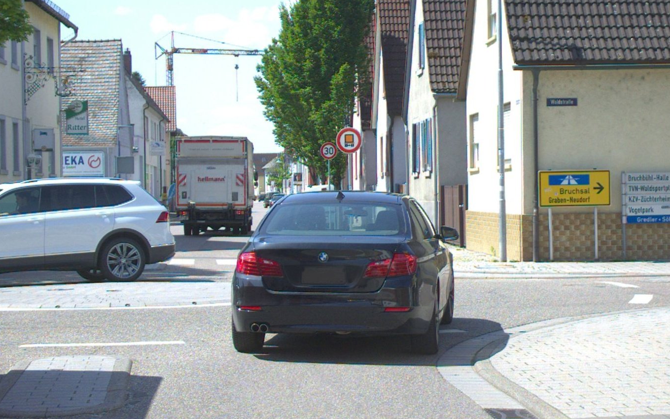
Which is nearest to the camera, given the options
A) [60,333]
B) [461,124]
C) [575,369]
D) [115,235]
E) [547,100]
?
[575,369]

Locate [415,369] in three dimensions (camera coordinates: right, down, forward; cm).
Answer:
(68, 134, 1425)

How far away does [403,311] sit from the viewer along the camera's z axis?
46.7 feet

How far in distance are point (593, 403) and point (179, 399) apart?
2.93 meters

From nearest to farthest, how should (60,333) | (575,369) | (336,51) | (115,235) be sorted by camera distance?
(575,369), (60,333), (115,235), (336,51)

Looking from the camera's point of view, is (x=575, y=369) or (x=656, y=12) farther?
(x=656, y=12)

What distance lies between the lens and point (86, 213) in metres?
26.2

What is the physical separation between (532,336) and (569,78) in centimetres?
1627

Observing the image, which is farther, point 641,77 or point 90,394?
point 641,77

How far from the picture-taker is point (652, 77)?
107ft

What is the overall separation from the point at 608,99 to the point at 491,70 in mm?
6586

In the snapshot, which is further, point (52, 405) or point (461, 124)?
point (461, 124)

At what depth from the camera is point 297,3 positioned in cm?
6103

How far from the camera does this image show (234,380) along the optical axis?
13255mm

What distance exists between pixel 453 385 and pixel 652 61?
20.1m

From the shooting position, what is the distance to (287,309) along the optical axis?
1433cm

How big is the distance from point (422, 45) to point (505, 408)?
135 feet

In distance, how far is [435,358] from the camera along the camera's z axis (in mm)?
14927

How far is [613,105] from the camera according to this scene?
32.5 m

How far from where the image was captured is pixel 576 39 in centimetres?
3255

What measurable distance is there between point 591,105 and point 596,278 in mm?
5996

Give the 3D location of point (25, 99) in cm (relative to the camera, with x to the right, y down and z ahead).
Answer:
(-970, -342, 5317)

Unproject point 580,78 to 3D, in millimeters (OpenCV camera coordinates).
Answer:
(4734, -2510, 32494)
